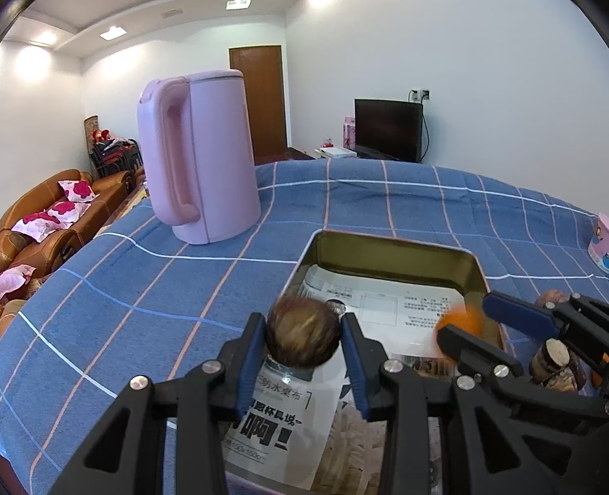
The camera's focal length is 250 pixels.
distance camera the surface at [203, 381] Looks like 6.6 cm.
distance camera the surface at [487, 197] Looks like 31.9 cm.
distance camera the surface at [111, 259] Looks like 24.0 cm.
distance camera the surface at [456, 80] Looks like 101.8 cm.
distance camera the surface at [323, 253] Looks like 22.6 cm.
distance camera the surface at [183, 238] Looks like 30.4 cm.
